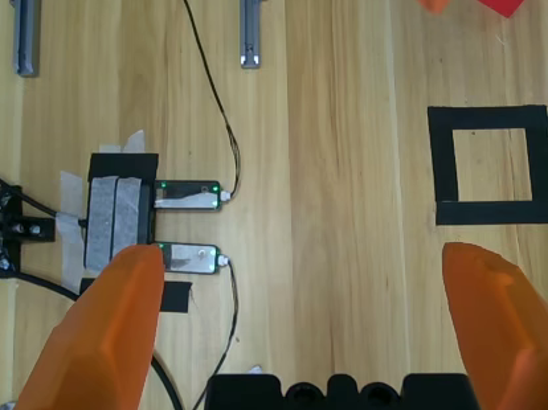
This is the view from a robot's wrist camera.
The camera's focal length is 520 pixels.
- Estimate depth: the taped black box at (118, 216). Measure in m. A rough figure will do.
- approximately 0.41 metres
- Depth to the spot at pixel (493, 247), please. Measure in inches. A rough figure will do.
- approximately 17 inches
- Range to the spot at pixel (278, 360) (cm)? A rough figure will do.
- approximately 41 centimetres
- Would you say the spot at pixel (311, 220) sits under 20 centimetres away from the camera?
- no
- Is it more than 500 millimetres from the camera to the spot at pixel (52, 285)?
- no
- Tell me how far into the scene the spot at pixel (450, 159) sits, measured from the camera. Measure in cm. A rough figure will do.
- approximately 44 centimetres
